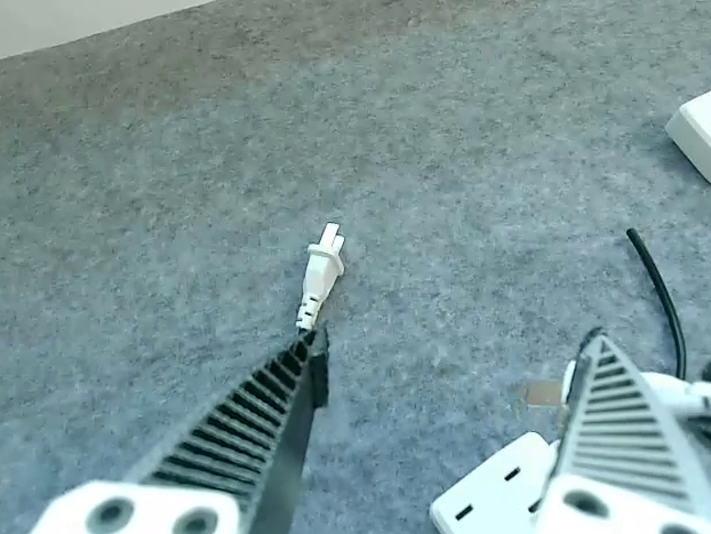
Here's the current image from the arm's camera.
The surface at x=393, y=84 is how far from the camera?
275 mm
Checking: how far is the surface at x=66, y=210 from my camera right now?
281 mm
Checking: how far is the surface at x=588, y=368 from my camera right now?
107 mm
